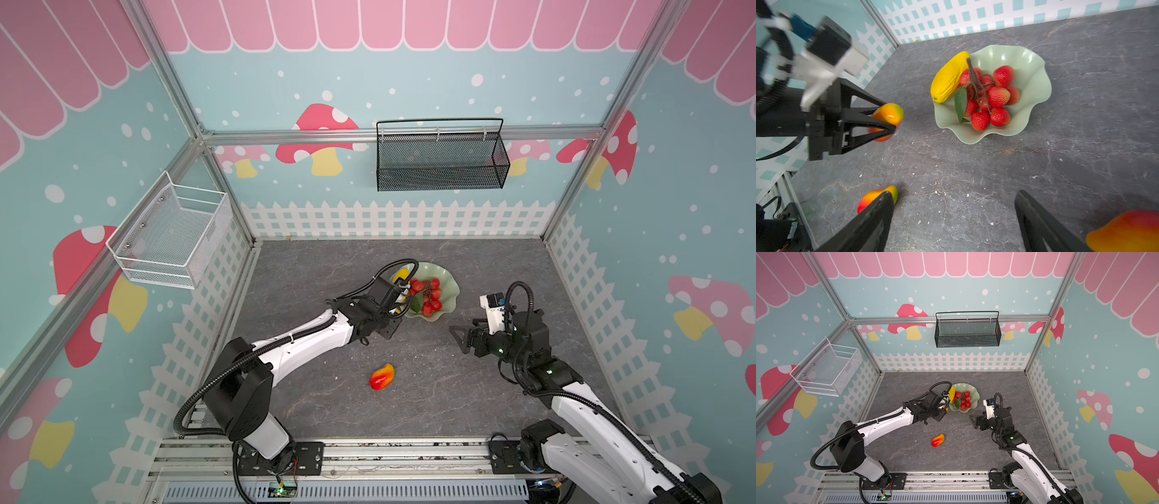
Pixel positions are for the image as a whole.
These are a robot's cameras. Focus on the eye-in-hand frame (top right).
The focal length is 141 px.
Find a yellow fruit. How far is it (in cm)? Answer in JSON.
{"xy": [950, 80], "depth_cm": 29.3}
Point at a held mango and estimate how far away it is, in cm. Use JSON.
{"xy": [886, 115], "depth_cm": 23.5}
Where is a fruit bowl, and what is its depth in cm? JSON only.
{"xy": [1033, 83], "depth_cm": 26.4}
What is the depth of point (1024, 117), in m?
0.226
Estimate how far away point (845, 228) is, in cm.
6.5
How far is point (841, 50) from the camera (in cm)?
14.7
